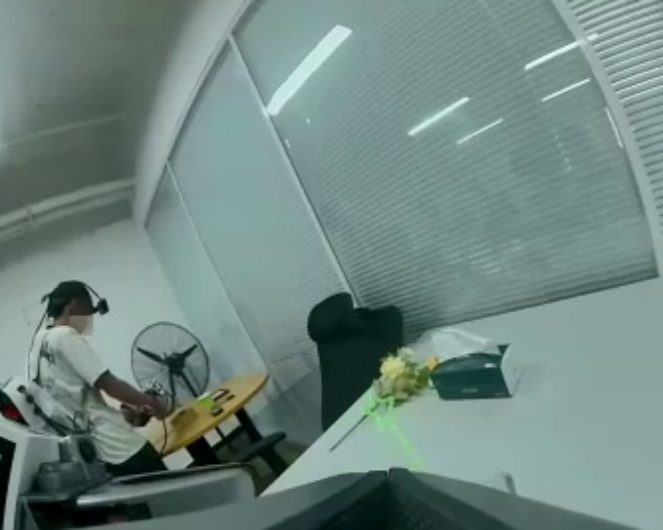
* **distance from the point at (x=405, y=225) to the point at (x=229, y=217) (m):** 1.14
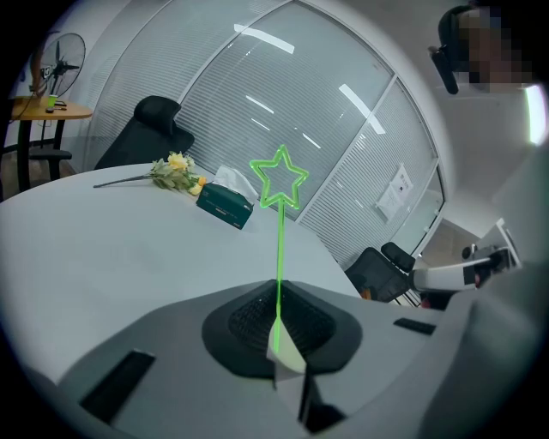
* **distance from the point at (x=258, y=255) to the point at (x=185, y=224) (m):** 0.19
